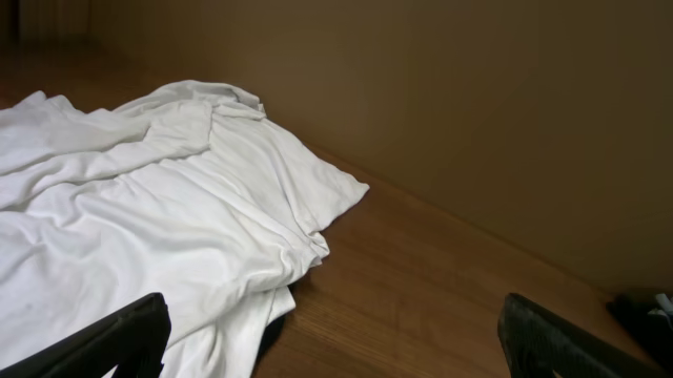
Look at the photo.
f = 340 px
Q: What distance is point <394, 129> from the camera at? Answer in a sentence.
A: Point <394, 129> is at a depth of 58.6 cm.
Q: What distance is point <28, 217> from the camera at? Answer in a sentence.
A: Point <28, 217> is at a depth of 24.4 cm.
Q: What distance is point <221, 243> from the camera at? Answer in a sentence.
A: Point <221, 243> is at a depth of 28.4 cm.
Q: What distance is point <310, 257> from the camera at? Answer in a sentence.
A: Point <310, 257> is at a depth of 31.3 cm.
Q: What distance is point <603, 319> from the camera at? Answer in a sentence.
A: Point <603, 319> is at a depth of 55.3 cm.
Q: What distance is point <327, 284> from the camera at? Answer in a sentence.
A: Point <327, 284> is at a depth of 35.0 cm.
